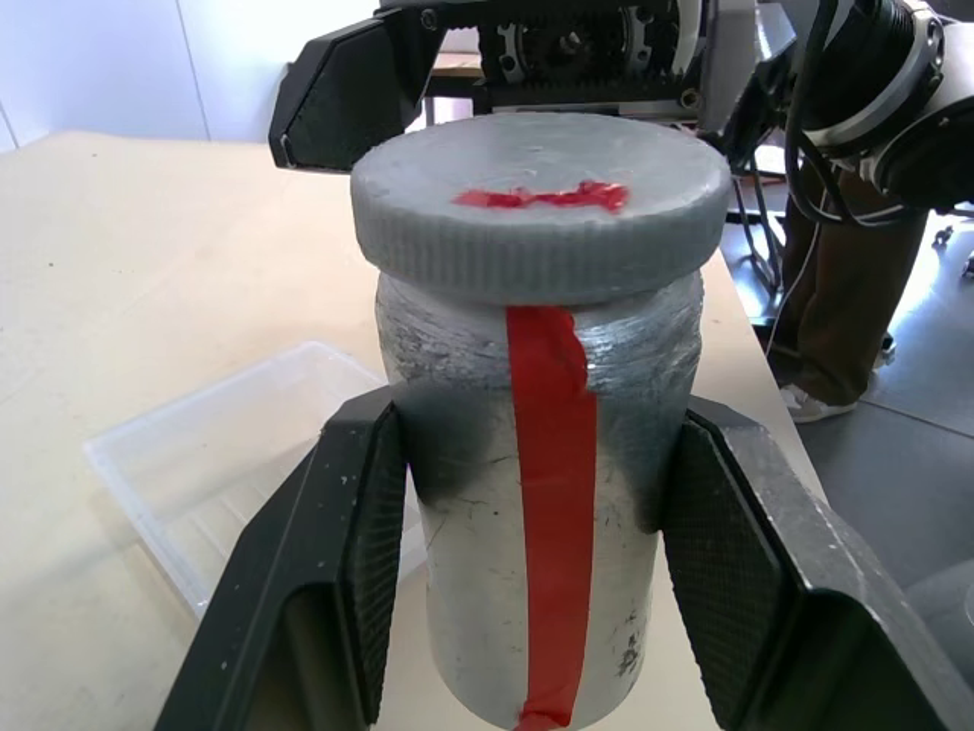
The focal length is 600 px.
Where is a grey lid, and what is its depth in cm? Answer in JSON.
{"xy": [536, 255], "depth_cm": 6.1}
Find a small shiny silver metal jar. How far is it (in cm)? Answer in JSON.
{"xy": [454, 262], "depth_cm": 6.3}
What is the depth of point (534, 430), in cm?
7.1
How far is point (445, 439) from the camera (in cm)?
7.8
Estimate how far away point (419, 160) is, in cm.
7.8
